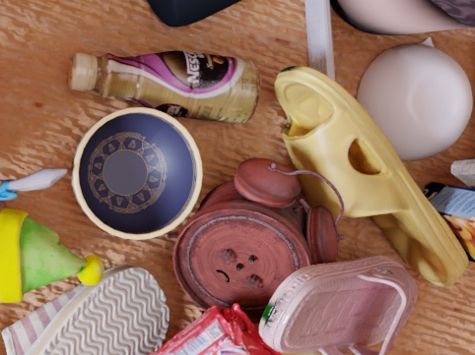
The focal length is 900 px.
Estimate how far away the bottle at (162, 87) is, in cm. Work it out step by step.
Opposite edges: (70, 70), (258, 92)
Actual span across the line of sight ≈ 16.8 cm
Span in the image = √((258 − 70)² + (92 − 70)²) = 189 px
Distance from the camera = focal length × actual span / span in the image = 900 × 16.8 / 189 = 80.0 cm
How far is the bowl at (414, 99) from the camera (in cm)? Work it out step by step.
Opposite edges: (385, 50), (454, 142)
Actual span across the line of sight ≈ 11.1 cm
Span in the image = √((454 − 385)² + (142 − 50)²) = 115 px
Distance from the camera = focal length × actual span / span in the image = 900 × 11.1 / 115 = 86.9 cm
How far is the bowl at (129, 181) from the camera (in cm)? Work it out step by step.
Opposite edges: (136, 107), (136, 240)
Actual span across the line of sight ≈ 11.7 cm
Span in the image = 240 − 107 = 133 px
Distance from the camera = focal length × actual span / span in the image = 900 × 11.7 / 133 = 79.2 cm
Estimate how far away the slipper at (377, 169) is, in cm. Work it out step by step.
Opposite edges: (286, 67), (440, 286)
Actual span across the line of sight ≈ 24.5 cm
Span in the image = √((440 − 286)² + (286 − 67)²) = 268 px
Distance from the camera = focal length × actual span / span in the image = 900 × 24.5 / 268 = 82.3 cm
